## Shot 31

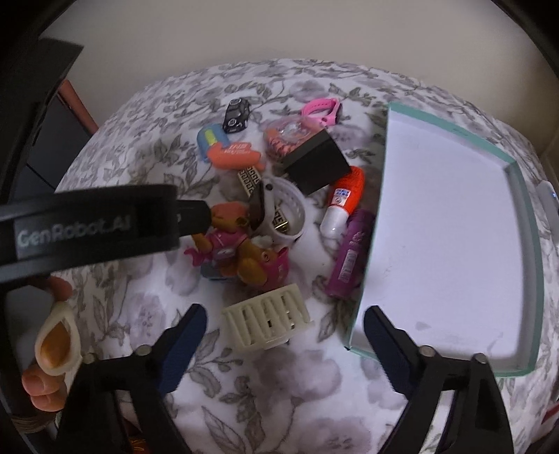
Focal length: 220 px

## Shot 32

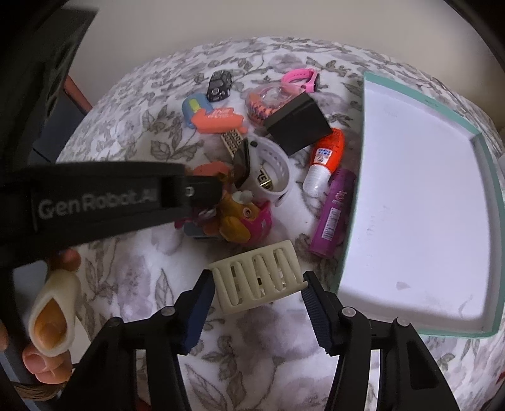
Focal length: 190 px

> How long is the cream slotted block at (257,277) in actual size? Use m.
0.050
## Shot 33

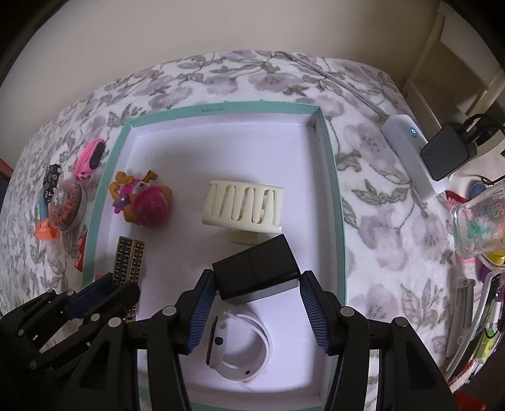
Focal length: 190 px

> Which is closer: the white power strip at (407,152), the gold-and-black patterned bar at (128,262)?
gold-and-black patterned bar
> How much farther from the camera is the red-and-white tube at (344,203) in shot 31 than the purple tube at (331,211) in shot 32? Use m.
0.030
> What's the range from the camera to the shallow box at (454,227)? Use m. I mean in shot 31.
0.167
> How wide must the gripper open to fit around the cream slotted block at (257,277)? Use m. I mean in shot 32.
0.032
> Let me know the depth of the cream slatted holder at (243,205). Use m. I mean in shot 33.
0.122
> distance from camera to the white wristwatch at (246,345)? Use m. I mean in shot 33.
0.139
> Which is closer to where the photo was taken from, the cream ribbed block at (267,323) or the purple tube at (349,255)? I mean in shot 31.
cream ribbed block
